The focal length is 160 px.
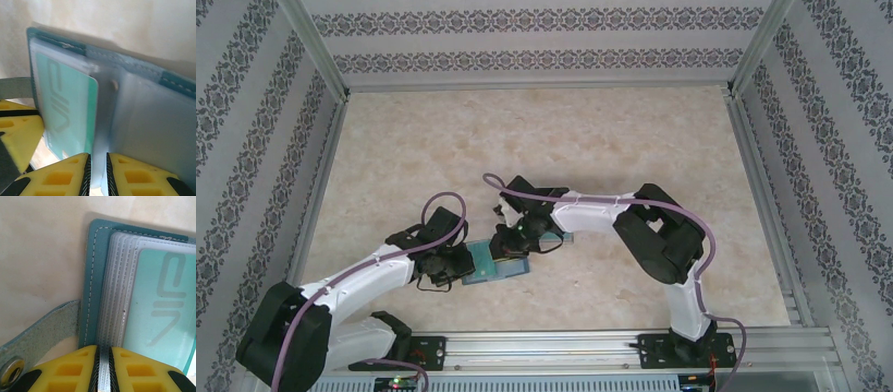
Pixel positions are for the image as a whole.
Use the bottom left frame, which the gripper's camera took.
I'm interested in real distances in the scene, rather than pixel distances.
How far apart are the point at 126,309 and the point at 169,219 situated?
0.06 meters

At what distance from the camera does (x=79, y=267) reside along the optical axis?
0.269 feet

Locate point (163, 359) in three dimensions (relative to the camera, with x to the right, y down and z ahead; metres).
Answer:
(0.042, 0.042, 0.099)

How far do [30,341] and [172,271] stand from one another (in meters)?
0.07

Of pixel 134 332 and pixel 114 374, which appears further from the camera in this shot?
pixel 134 332

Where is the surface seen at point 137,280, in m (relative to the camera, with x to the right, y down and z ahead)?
(0.020, -0.006, 0.079)

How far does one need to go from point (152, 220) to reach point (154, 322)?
0.181 ft

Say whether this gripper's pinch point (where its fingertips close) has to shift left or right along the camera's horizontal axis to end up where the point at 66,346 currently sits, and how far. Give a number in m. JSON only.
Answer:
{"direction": "left", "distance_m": 0.022}

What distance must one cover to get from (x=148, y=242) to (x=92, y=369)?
6.1 cm

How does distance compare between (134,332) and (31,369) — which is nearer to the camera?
(31,369)

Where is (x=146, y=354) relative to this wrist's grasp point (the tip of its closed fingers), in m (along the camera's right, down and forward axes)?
(0.025, 0.001, 0.001)

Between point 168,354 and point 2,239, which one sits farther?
point 168,354

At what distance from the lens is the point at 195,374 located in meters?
0.12

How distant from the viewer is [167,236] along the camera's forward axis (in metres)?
0.09

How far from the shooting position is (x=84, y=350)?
82 millimetres

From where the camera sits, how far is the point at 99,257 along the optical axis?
0.255ft

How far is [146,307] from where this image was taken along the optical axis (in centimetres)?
8.5

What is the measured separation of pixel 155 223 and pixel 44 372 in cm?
8.9

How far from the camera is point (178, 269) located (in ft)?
0.27

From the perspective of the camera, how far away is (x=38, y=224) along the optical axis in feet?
0.23

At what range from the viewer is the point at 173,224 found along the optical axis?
0.09 meters

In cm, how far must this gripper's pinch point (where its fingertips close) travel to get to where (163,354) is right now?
3.8

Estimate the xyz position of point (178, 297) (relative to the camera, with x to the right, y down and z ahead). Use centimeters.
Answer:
(4.5, 0.2, 8.7)
